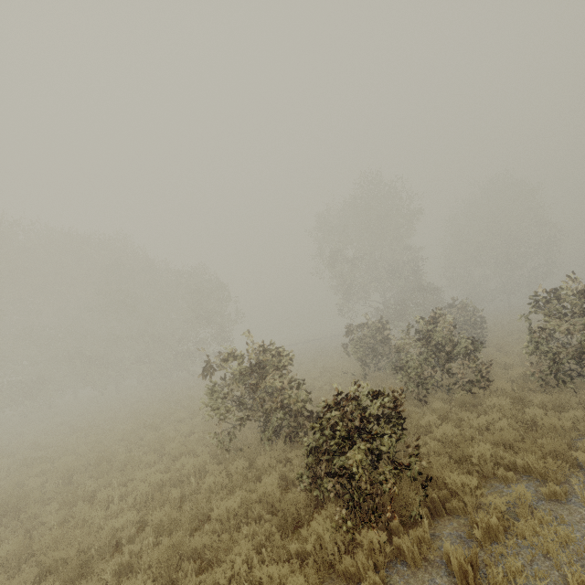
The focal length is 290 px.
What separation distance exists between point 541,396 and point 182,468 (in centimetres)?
1085

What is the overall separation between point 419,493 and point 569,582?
2.06 meters

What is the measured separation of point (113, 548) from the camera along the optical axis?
20.0 ft

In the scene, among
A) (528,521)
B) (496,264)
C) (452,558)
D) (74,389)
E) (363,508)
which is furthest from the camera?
(496,264)

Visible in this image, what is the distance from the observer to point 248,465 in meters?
8.16

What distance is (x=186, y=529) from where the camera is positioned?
593cm

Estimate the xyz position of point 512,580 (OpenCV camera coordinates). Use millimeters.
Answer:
(2832, 3715, 3768)

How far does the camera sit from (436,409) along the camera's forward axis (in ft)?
31.6

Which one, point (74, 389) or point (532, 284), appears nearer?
point (74, 389)

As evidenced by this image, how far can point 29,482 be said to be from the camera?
9359mm

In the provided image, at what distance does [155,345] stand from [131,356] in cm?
243

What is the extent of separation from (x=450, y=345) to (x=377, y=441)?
13.9 ft

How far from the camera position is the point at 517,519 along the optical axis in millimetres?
4809

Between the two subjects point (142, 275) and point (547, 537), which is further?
point (142, 275)

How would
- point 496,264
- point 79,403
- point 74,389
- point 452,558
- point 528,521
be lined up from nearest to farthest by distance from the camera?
point 452,558, point 528,521, point 79,403, point 74,389, point 496,264

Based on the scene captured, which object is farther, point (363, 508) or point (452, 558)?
point (363, 508)

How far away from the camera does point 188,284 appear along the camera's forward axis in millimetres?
30562

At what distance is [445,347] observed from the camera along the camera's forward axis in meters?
10.6

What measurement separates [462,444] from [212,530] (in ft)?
19.3

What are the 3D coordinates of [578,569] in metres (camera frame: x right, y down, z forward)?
(3.53, 3.43, 3.62)

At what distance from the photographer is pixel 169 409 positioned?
1617 centimetres

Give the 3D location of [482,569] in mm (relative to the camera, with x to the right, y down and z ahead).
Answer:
(2642, 3851, 4074)

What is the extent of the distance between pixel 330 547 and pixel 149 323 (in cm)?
2776
